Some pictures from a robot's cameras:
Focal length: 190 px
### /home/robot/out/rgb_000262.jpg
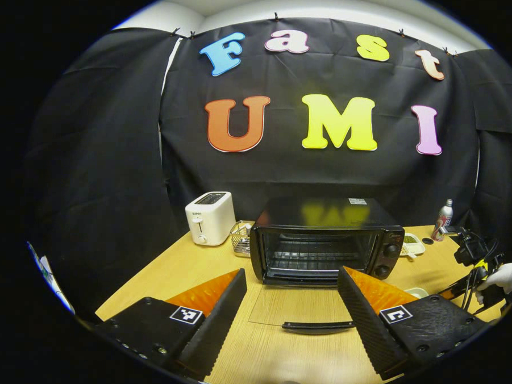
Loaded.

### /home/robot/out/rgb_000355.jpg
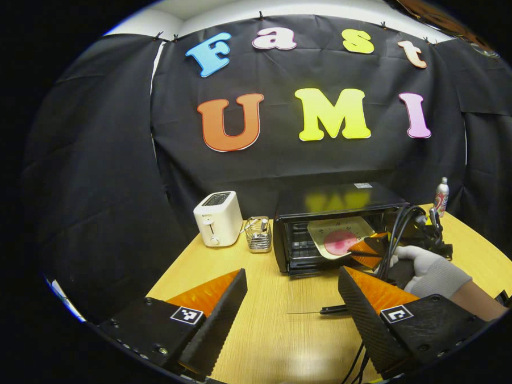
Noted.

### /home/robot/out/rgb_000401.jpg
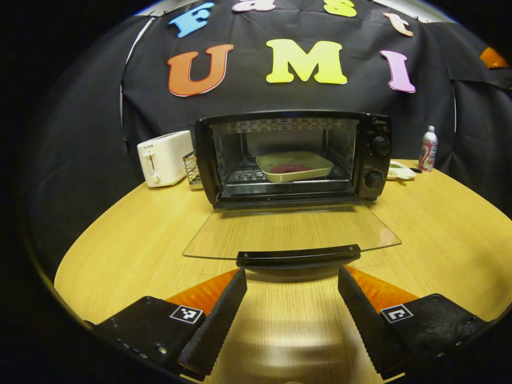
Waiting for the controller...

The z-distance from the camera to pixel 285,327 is 5 inches.
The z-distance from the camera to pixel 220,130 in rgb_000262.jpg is 32 inches.
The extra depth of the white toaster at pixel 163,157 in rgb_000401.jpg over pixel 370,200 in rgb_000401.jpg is 6 inches.
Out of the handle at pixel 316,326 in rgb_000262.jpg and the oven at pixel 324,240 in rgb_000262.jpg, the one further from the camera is the oven.
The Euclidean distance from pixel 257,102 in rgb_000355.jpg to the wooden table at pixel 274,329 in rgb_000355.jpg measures 36 inches.
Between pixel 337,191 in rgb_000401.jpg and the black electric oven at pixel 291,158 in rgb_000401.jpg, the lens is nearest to pixel 337,191 in rgb_000401.jpg.
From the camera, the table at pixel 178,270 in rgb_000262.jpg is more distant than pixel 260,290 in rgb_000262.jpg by 3 inches.
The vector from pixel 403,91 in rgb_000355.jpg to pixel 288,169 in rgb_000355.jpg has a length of 32 inches.
